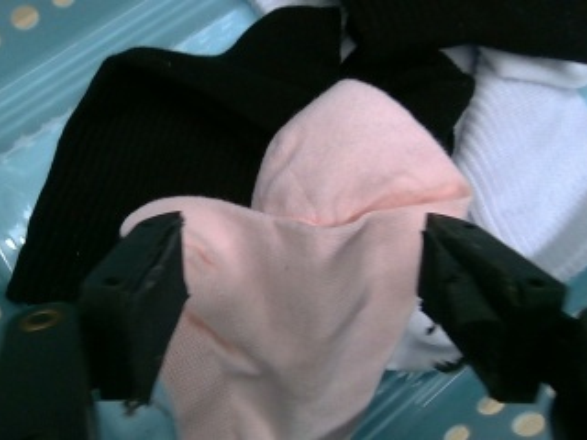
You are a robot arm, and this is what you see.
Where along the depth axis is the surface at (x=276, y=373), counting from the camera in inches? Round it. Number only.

5

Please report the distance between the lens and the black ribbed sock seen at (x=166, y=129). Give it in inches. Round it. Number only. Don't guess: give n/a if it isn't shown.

6

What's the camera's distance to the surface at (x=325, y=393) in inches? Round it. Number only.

5

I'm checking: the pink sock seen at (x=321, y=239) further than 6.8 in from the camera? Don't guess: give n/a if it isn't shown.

nope

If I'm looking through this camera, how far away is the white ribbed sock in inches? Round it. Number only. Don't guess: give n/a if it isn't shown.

6

